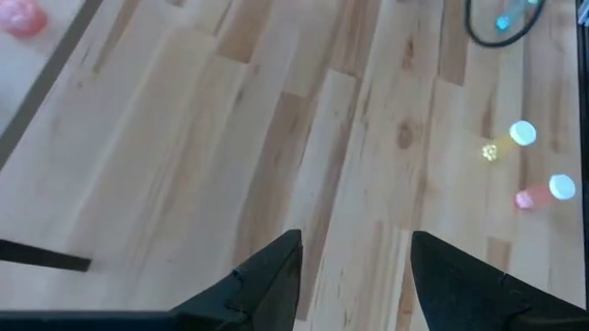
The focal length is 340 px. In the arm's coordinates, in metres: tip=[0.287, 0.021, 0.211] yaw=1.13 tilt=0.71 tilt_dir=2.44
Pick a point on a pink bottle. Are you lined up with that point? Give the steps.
Pink bottle: pixel (538, 196)
Where the gripper would land if it went straight down: (292, 285)
Offset right in the picture ≈ 0.270 m
Offset up in the picture ≈ 0.096 m
Picture right, in the arm's axes = (cos(yaw), sin(yaw)) = (cos(1.13), sin(1.13)) = (0.427, 0.904)
Picture up, in the arm's axes = (-sin(yaw), cos(yaw)) = (-0.904, 0.427)
Move = offset right · picture right + offset up · picture up = 0.270 · (0.427, 0.904) + 0.096 · (-0.904, 0.427) = (0.029, 0.285) m
Goal = tip + move = (0.287, 0.021) + (0.029, 0.285) = (0.316, 0.306) m
Length of the move = √(0.029² + 0.285²) = 0.286 m
Lined up (within 0.02 m)? 0.286 ≥ 0.02, so no
